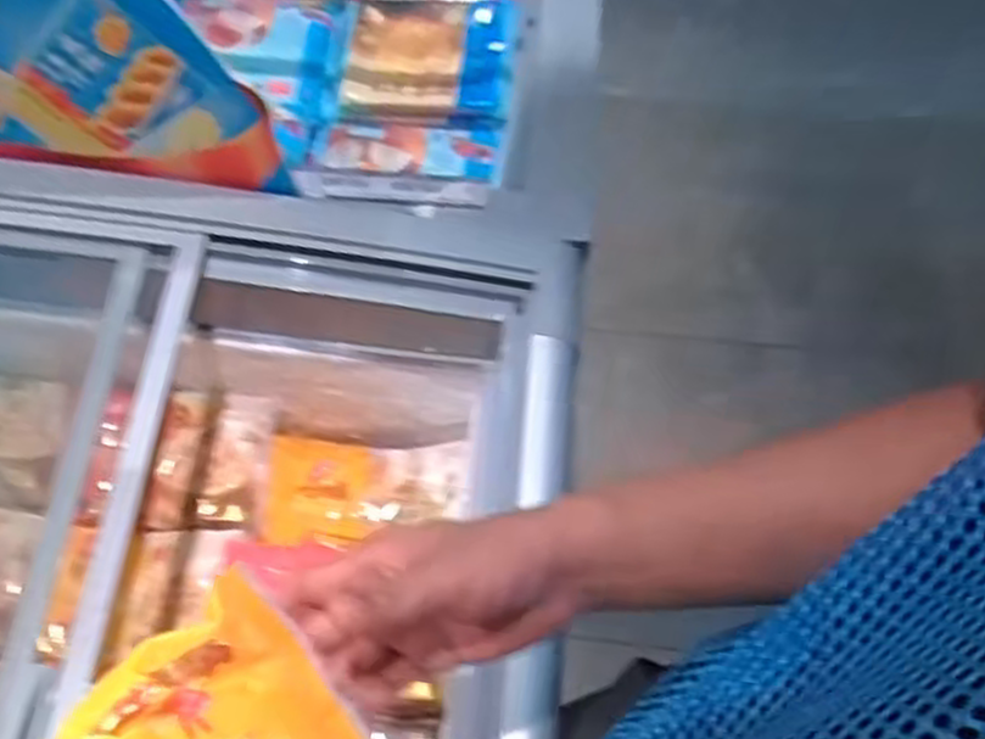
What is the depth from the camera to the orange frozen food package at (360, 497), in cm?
101.4
